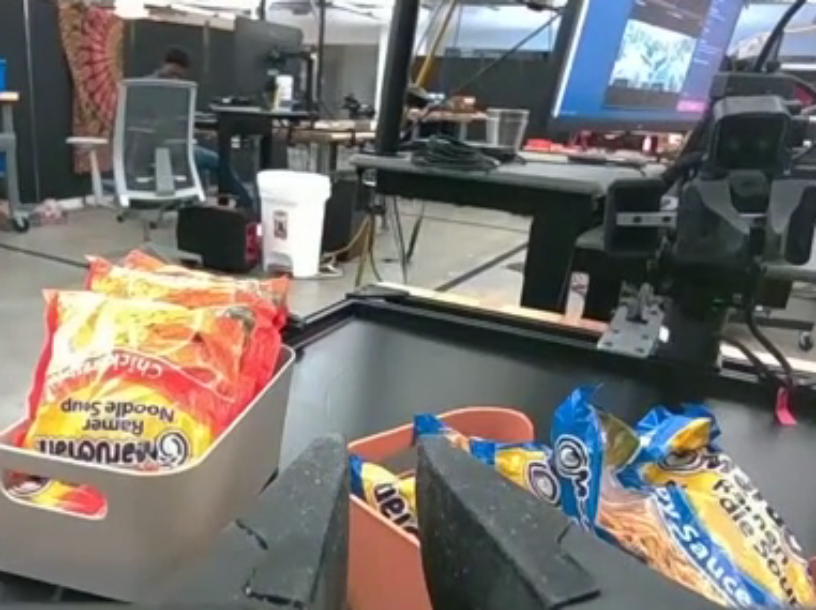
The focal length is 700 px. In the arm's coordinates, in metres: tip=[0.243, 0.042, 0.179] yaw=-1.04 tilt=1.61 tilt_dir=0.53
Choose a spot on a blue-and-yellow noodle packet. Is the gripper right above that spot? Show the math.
Blue-and-yellow noodle packet: pixel (384, 489)
Where the gripper would land: below the picture
Error right in the picture: about 0.029 m
Error up in the picture: about 0.185 m
Picture right, in the arm's axes = (cos(yaw), sin(yaw)) = (cos(-1.04), sin(-1.04)) = (0.506, -0.862)
Picture up, in the arm's axes = (-sin(yaw), cos(yaw)) = (0.862, 0.506)
Move = error right * picture right + error up * picture up = 0.029 * (0.506, -0.862) + 0.185 * (0.862, 0.506) = (0.174, 0.069) m
Goal = tip + move = (0.243, 0.042) + (0.174, 0.069) = (0.417, 0.111) m
Length of the move = sqrt(0.174^2 + 0.069^2) = 0.187 m
Lined up (within 0.02 m)? 0.187 >= 0.02, so no
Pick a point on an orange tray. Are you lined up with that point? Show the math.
Orange tray: pixel (388, 593)
Where the gripper would land: below the picture
Error right in the picture: about 0.032 m
Error up in the picture: about 0.160 m
Picture right, in the arm's axes = (cos(yaw), sin(yaw)) = (cos(-1.04), sin(-1.04)) = (0.506, -0.862)
Picture up, in the arm's axes = (-sin(yaw), cos(yaw)) = (0.862, 0.506)
Move = error right * picture right + error up * picture up = 0.032 * (0.506, -0.862) + 0.160 * (0.862, 0.506) = (0.154, 0.053) m
Goal = tip + move = (0.243, 0.042) + (0.154, 0.053) = (0.397, 0.095) m
Length of the move = sqrt(0.154^2 + 0.053^2) = 0.163 m
Lined up (within 0.02 m)? 0.163 >= 0.02, so no
